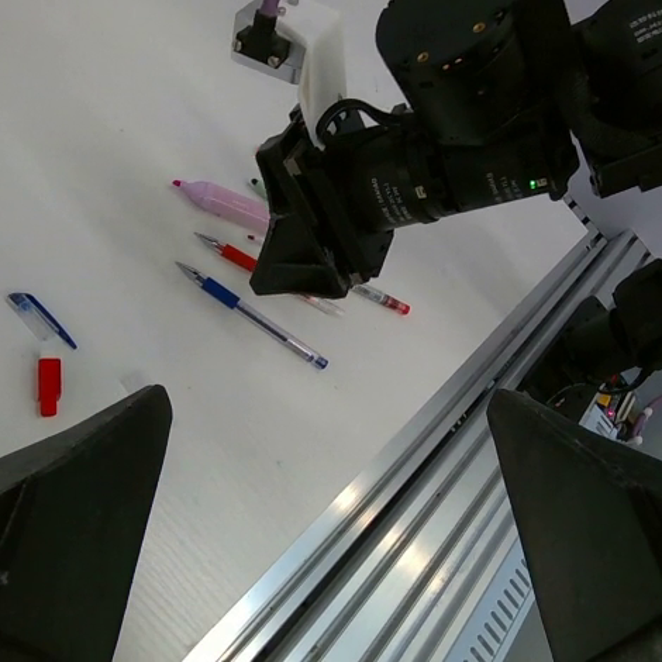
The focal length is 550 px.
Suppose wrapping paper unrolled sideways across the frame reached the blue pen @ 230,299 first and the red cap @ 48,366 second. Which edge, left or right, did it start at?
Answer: Right
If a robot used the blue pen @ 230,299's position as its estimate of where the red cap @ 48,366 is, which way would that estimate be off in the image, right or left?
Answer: Right
